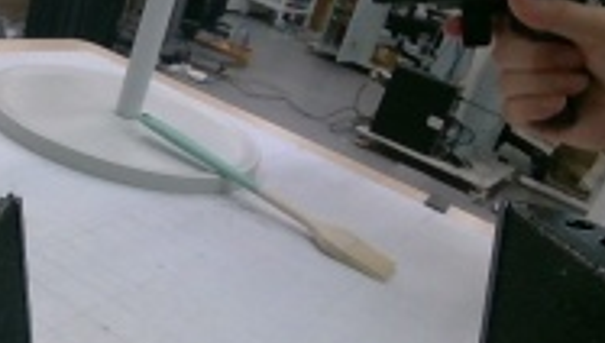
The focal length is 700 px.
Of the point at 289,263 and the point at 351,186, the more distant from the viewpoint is the point at 351,186.
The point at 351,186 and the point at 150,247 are 0.279 m apart.
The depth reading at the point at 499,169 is 3.690 m.
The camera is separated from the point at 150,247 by 0.374 m.
